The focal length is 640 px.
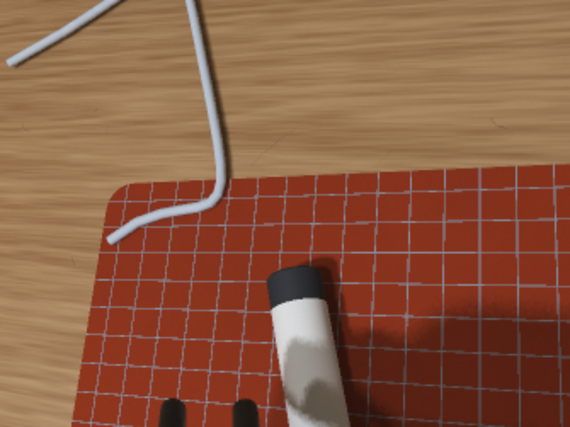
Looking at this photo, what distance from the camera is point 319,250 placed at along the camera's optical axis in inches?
8.72

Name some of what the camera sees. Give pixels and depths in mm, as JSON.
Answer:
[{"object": "marker", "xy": [317, 405], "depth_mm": 184}]

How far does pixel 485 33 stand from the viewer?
241mm

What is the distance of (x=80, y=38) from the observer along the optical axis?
287 millimetres

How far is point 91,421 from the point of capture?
21.5 centimetres

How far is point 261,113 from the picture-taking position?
250mm

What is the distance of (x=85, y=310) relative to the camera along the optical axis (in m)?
0.235

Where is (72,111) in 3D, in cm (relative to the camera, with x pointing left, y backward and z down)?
(9.1, -27.3, -4.4)

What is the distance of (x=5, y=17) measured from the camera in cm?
30.4

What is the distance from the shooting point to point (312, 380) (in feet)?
0.614

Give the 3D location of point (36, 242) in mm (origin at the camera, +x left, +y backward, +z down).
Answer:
(101, -252, 11)
